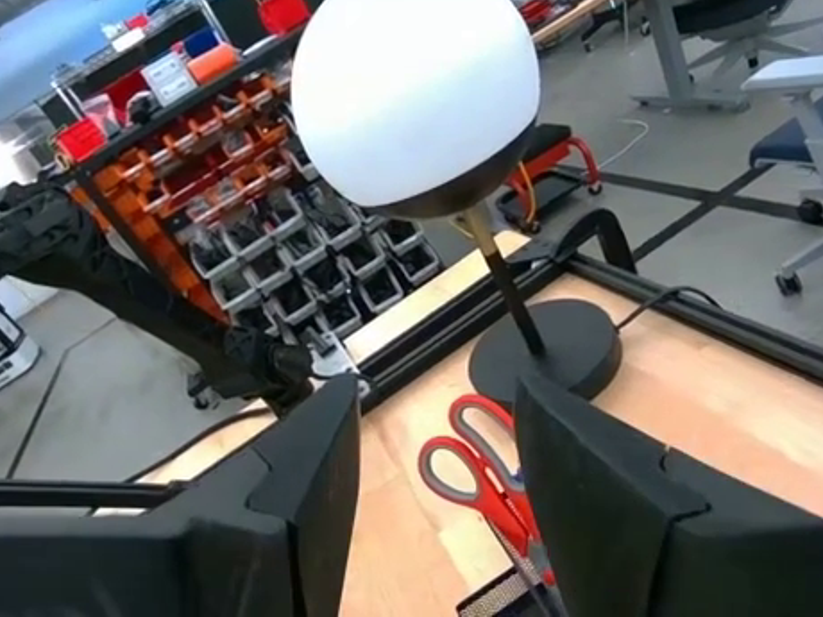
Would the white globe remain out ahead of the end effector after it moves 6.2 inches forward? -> Yep
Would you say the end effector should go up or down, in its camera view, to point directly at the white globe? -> Up
